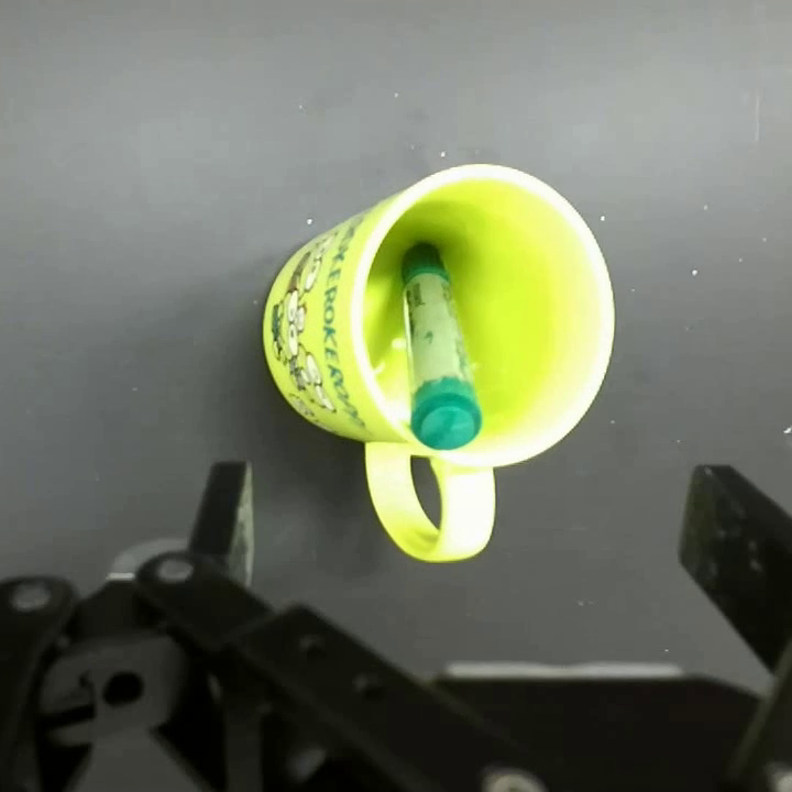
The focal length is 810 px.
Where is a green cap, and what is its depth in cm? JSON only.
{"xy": [446, 419], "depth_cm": 21.2}
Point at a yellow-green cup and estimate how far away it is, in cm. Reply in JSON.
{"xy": [524, 262], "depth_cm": 26.7}
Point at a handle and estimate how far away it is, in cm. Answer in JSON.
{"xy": [446, 542], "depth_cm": 25.3}
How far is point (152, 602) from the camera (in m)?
0.109
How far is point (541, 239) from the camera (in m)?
0.252
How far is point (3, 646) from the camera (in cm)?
9.8
